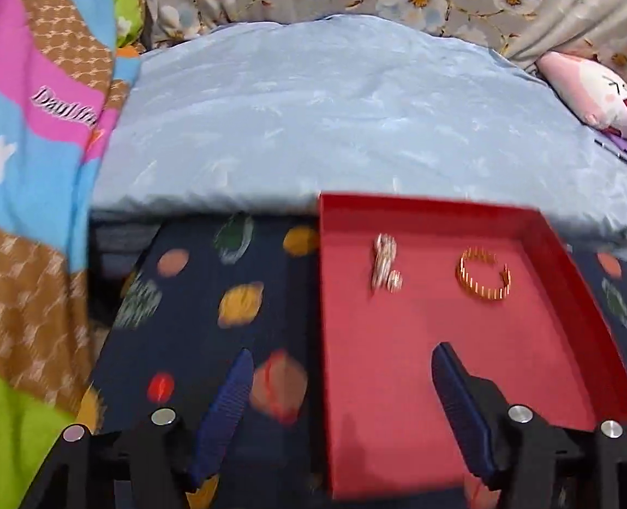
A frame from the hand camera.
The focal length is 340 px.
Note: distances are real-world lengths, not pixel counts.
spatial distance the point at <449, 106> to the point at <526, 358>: 0.460 m
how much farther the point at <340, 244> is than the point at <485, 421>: 0.249 m
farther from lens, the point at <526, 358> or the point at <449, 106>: the point at <449, 106>
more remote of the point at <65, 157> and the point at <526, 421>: the point at <65, 157>
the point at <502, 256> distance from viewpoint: 0.317 m
